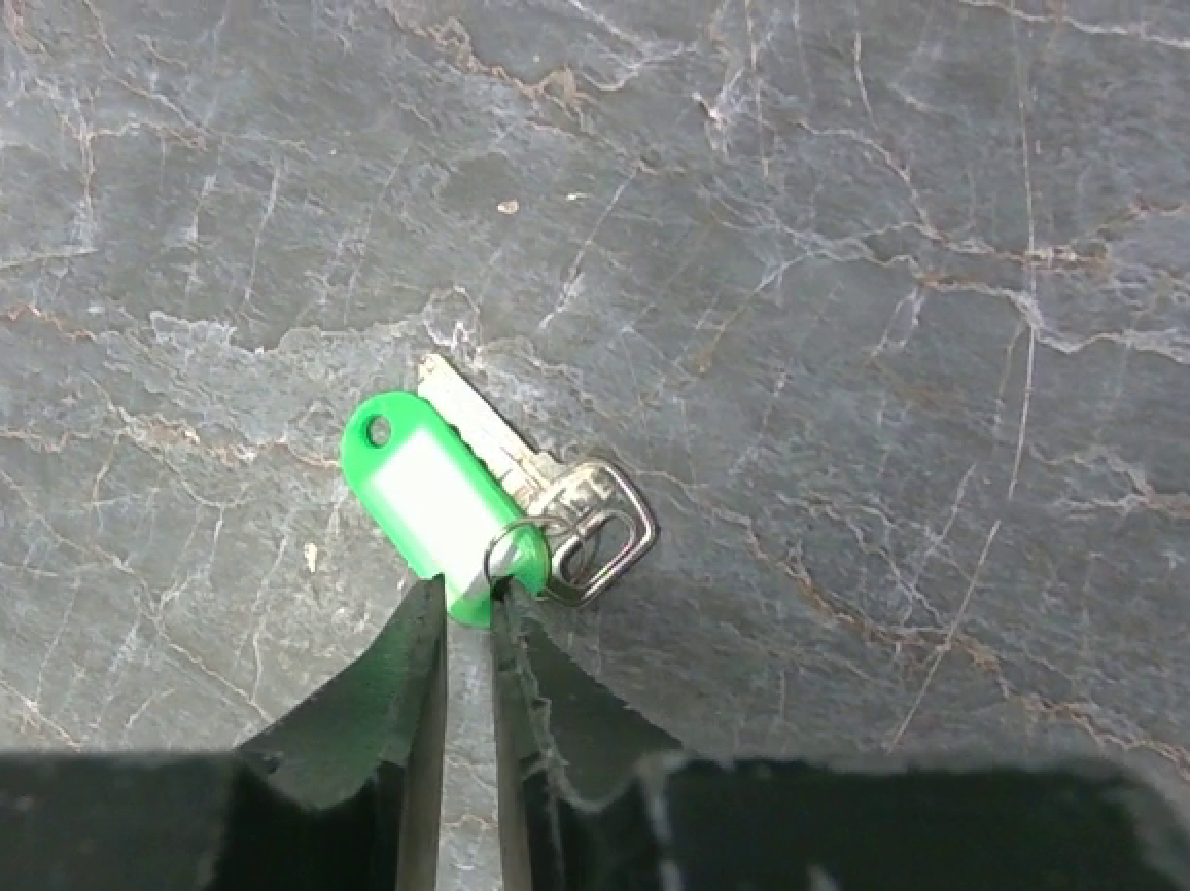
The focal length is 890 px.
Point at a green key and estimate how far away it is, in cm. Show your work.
Location: (441, 509)
Opposite edges: (394, 543), (486, 470)
Size in pixels = sqrt((486 - 394)^2 + (543 - 470)^2) = 117 px
Real size ≈ 2.1 cm
Distance from the camera = focal length * real size / size in pixels = 890 * 2.1 / 117 = 16.0 cm
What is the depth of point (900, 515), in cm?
14.2
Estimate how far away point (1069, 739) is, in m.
0.135
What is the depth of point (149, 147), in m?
0.182
